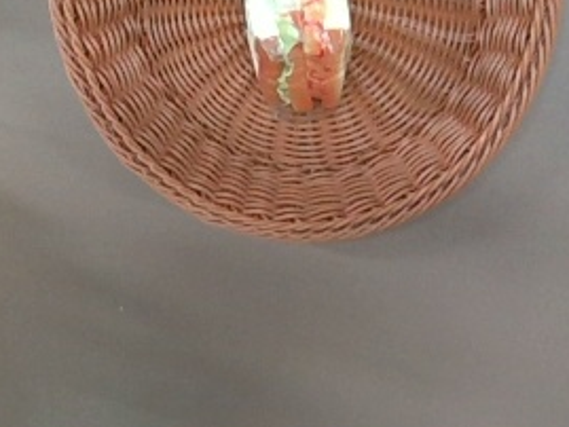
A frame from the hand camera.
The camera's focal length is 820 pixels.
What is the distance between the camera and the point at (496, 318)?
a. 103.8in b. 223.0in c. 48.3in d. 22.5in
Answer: d.
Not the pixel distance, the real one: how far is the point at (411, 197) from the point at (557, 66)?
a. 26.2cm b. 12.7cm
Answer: b.
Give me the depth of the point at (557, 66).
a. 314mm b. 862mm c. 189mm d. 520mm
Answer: d.
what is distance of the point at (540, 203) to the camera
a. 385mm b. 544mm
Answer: b.
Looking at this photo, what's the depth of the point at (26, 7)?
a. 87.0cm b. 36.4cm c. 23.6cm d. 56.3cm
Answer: d.
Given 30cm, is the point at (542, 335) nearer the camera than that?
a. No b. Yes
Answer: a.
